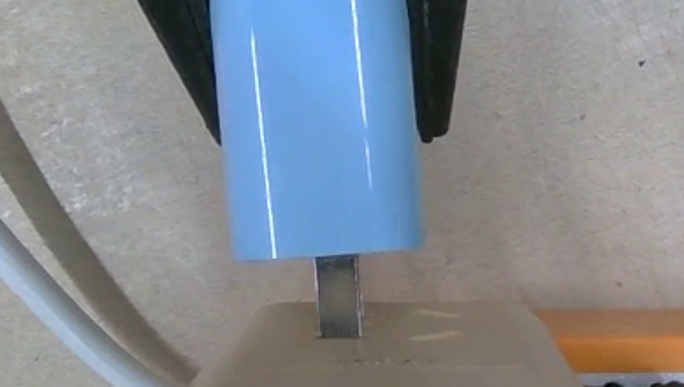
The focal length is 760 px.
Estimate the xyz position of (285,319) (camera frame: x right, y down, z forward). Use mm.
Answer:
(-9, 20, 124)

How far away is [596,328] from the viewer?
0.486 ft

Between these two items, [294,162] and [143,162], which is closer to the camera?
[294,162]

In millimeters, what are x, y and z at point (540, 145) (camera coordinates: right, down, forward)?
(46, -11, 171)

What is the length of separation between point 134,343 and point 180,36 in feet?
0.30

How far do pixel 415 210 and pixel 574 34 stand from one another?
88mm

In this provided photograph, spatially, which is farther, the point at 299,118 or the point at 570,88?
the point at 570,88

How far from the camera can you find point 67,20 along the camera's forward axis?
18.1cm

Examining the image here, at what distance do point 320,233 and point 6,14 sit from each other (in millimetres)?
114

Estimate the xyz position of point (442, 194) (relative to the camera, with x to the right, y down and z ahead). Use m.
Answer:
(0.023, 0.000, 0.174)

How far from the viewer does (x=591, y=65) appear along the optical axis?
0.17 meters

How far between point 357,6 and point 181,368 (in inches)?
4.25

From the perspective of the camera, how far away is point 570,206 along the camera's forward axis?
171 millimetres

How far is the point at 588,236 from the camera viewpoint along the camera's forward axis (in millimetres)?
170

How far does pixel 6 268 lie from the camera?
0.570 feet

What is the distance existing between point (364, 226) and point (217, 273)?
85mm

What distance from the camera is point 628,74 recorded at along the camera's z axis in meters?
0.17

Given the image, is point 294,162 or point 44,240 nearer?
point 294,162

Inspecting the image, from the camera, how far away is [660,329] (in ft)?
0.48

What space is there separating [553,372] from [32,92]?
0.14m

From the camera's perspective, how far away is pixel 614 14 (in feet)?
0.56
